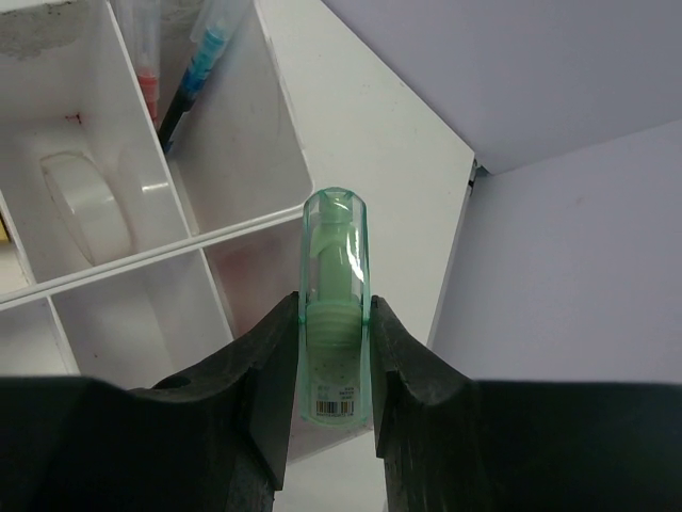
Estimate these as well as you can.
Say the depth of the surface at (x=485, y=351).
=> 390 millimetres.
What's the distance to the surface at (x=559, y=301) from the camera position?
=> About 357 millimetres.
Depth estimate for the surface at (x=498, y=265), please.
=> About 428 millimetres.
The surface at (x=382, y=132) vs the surface at (x=470, y=180): is the first one nearer the camera?
=> yes
What's the length of the vector from the surface at (x=485, y=351) to the surface at (x=498, y=265)?
=> About 92 millimetres, straight-line.
More than 400 millimetres between the camera and the surface at (x=152, y=206)?
=> no
What distance separates the surface at (x=595, y=175) from the camera?
=> Looks like 390 millimetres.
